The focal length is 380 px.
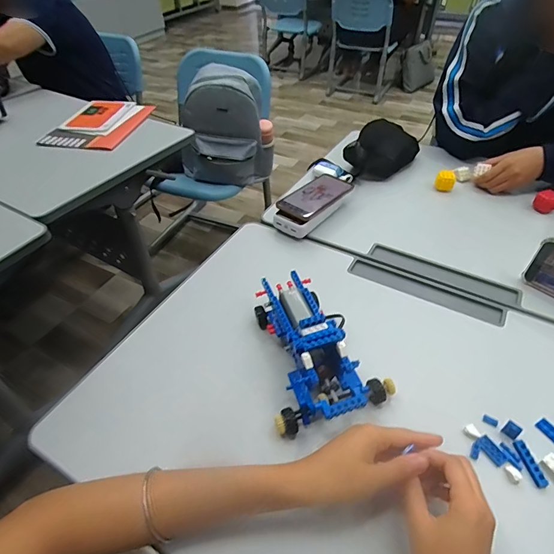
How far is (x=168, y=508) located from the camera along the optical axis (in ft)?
1.148

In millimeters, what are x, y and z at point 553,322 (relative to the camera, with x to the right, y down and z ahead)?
(394, 65, 547)

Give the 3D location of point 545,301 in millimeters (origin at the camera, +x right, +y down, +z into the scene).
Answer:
(402, 36, 575)

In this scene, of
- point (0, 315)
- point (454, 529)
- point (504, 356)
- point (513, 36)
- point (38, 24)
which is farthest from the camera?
point (0, 315)

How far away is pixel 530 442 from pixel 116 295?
1.398 metres

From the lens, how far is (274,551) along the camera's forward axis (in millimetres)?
371

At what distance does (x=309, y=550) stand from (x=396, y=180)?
2.285ft

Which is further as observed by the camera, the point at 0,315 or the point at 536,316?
the point at 0,315

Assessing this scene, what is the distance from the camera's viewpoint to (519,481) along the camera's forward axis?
1.325 feet

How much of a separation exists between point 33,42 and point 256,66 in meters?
0.699

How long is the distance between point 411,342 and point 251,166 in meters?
0.913

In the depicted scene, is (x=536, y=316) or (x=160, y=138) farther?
(x=160, y=138)

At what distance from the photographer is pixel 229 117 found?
120.1 cm

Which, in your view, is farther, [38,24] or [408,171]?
[38,24]

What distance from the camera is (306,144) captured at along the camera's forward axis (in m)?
2.349

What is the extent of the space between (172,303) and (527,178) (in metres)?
0.710

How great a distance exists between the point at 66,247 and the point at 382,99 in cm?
214.0

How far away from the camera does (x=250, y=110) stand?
1127mm

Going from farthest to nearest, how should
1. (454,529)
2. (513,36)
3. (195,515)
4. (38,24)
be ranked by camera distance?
(38,24), (513,36), (195,515), (454,529)

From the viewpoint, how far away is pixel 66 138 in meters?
1.093

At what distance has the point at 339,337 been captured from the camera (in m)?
0.446

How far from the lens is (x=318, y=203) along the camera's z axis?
69.1 centimetres

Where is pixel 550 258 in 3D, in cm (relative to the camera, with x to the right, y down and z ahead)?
(40.3, -2.8, 56.7)
